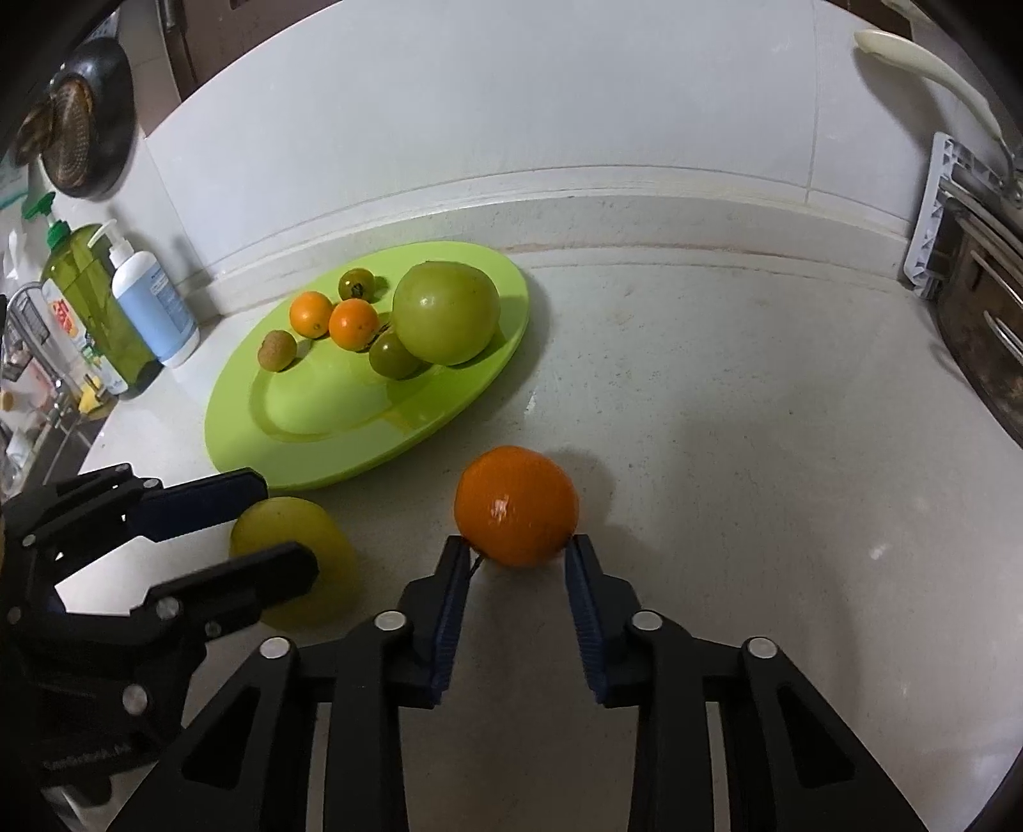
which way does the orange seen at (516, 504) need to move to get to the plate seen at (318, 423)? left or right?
Left
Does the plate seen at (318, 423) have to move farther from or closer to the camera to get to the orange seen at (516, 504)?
Closer
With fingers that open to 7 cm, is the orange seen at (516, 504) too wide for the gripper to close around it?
No
